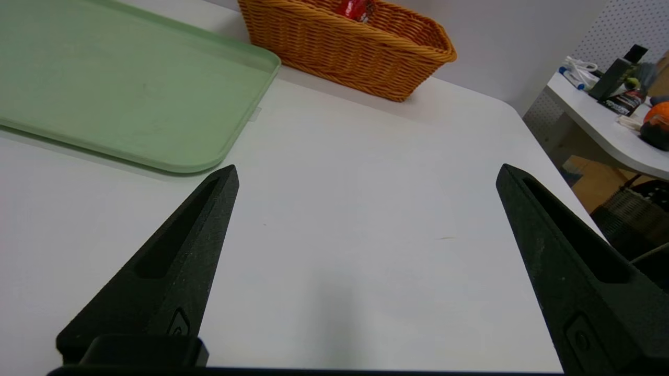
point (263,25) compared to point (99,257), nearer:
Point (99,257)
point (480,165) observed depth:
16.1in
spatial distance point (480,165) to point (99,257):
15.1in
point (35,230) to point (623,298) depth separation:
4.9in
